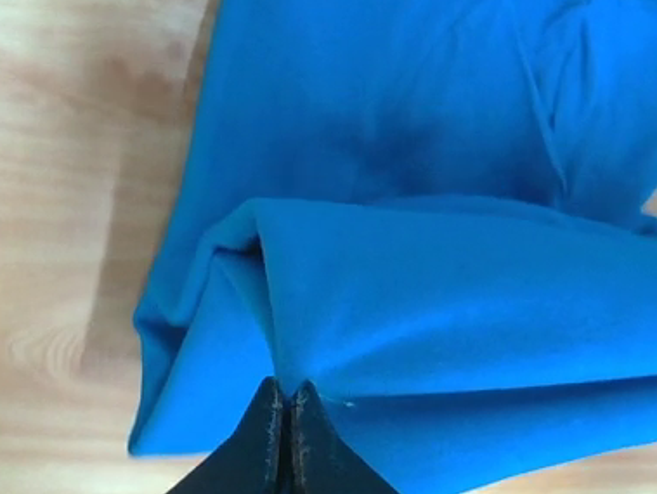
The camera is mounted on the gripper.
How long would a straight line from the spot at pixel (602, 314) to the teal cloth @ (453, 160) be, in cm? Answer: 9.9 cm
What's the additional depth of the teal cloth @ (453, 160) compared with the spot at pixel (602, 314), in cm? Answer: 8.0 cm
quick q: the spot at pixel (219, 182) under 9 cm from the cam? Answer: No
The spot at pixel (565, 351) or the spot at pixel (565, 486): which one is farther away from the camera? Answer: The spot at pixel (565, 486)
